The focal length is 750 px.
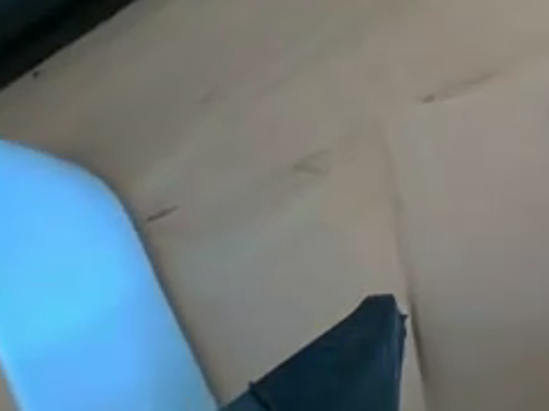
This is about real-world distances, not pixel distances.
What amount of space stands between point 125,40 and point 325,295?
6.1 centimetres

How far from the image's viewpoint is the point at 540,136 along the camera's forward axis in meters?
0.104

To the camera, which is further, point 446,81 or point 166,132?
point 166,132

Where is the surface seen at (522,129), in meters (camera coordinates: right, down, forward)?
(0.036, -0.011, 0.105)

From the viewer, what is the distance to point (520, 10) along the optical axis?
11.8cm

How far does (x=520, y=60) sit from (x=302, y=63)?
3.9cm

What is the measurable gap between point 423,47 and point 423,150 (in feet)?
0.079

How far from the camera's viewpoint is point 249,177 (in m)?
0.139

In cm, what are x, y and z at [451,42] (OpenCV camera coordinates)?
(3.0, -2.8, 12.3)

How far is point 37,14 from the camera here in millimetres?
156

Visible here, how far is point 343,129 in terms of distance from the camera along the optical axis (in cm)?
13.1

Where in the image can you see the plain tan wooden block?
(517, 283)

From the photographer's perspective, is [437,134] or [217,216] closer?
[437,134]

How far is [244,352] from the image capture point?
141 millimetres

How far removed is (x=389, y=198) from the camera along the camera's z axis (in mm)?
127

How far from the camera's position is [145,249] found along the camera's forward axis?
5.82 inches
